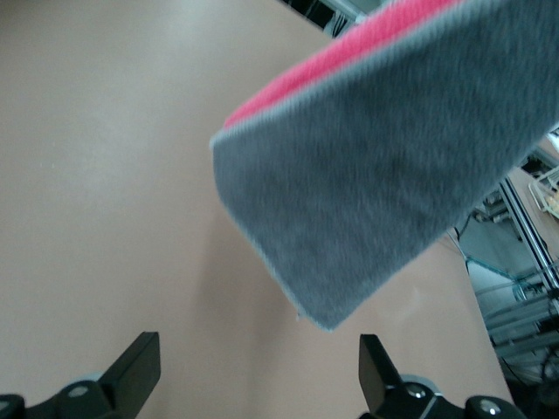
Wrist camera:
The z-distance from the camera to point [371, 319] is 599 millimetres.
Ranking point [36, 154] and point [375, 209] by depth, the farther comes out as point [36, 154].
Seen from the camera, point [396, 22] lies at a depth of 190 millimetres.
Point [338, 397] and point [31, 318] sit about 395 millimetres from each other.
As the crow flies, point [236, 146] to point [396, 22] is 139 millimetres.
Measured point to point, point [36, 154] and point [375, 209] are 455 millimetres apart.
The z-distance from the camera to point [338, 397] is 477 millimetres.
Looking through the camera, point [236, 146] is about 268 millimetres away.
